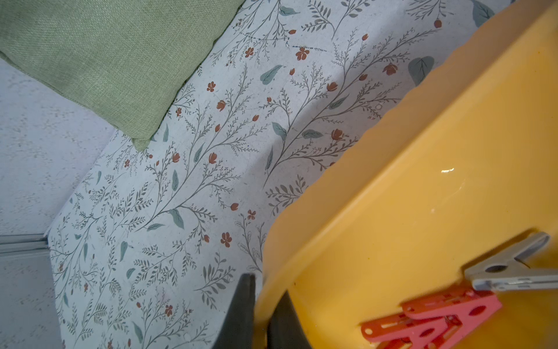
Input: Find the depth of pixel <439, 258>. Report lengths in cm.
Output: 12.3 cm
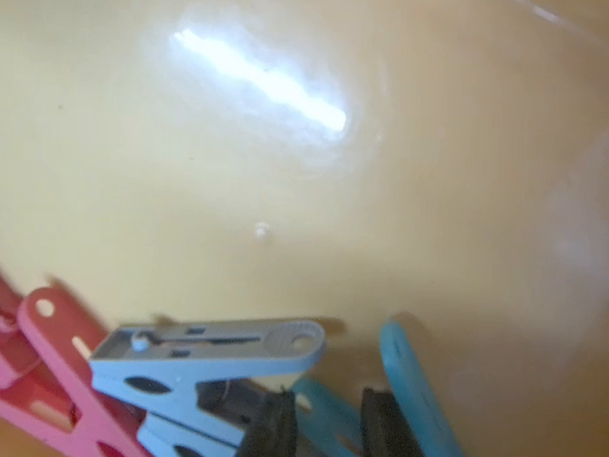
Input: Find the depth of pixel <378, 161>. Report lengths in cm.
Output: 8.5 cm
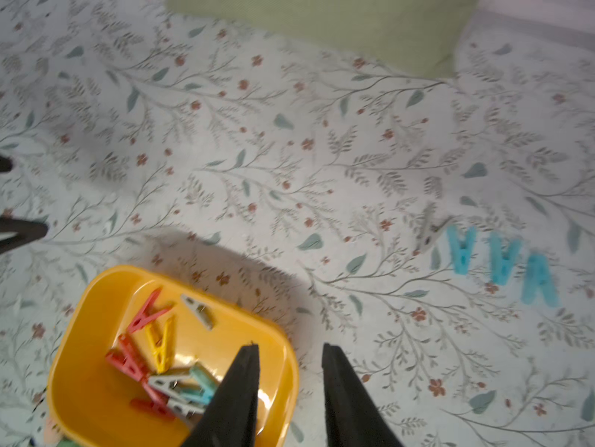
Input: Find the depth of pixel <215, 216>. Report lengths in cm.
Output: 33.5 cm
